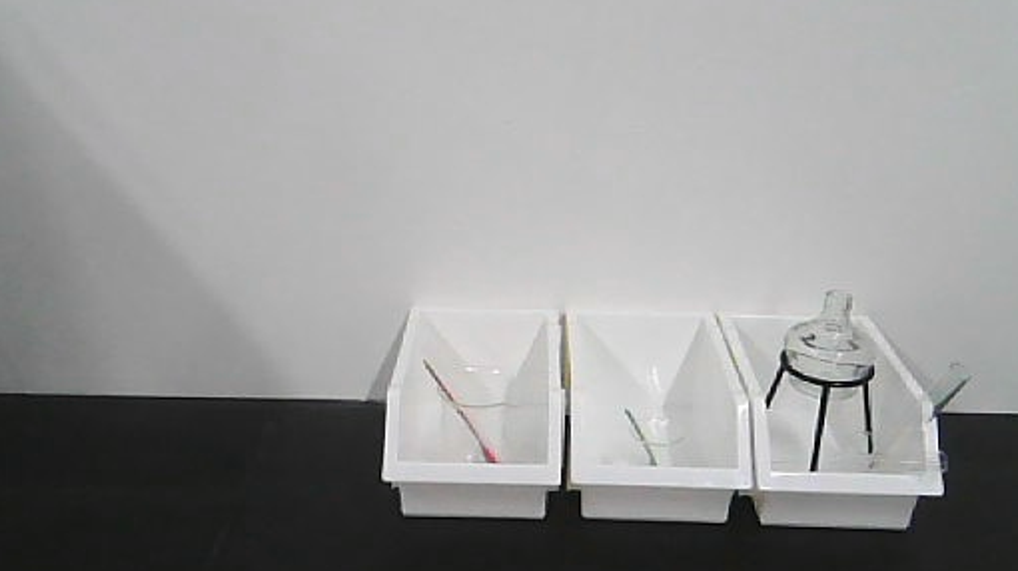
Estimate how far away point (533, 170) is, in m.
0.969
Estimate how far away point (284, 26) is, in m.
0.922
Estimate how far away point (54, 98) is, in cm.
96.1
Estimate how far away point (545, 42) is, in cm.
91.9
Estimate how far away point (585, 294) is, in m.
1.019
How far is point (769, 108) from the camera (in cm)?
93.7
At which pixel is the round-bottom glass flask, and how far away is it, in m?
(827, 352), 0.902 m
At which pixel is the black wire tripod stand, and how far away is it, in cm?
(783, 368), 101.5 cm
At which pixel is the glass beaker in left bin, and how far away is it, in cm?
(476, 396), 104.6 cm
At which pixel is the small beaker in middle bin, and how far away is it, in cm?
(649, 436), 98.7 cm
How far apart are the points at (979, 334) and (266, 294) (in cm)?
74.7
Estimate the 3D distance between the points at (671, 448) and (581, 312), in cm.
16.9
